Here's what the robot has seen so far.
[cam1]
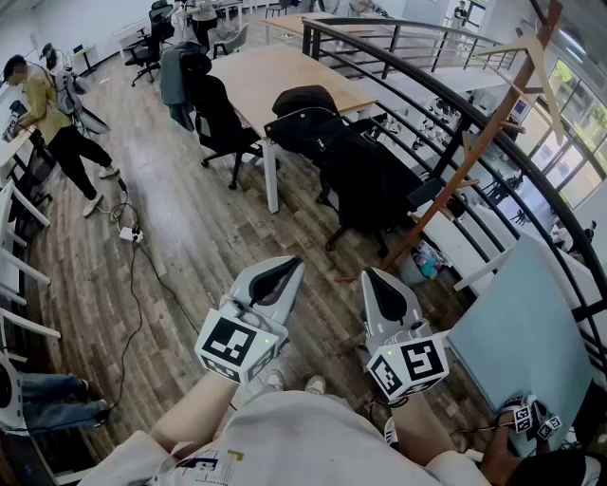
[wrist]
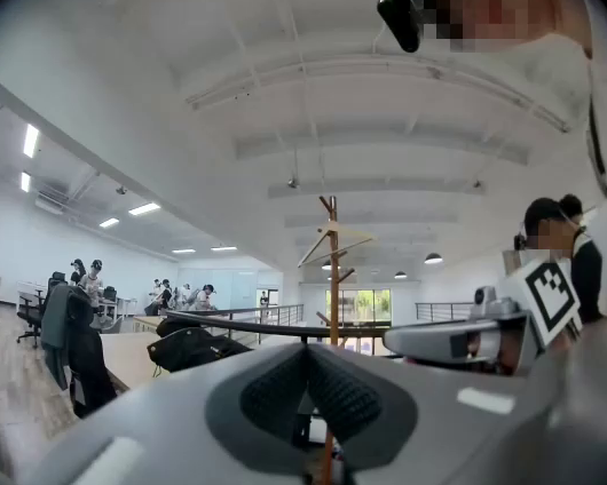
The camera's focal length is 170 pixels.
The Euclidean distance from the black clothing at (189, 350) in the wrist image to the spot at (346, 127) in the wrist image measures 3.3 m.
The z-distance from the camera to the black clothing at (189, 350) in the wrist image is 0.4 m.
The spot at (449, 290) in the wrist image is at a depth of 5.5 m.
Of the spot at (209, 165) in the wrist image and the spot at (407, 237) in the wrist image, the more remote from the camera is the spot at (407, 237) in the wrist image.
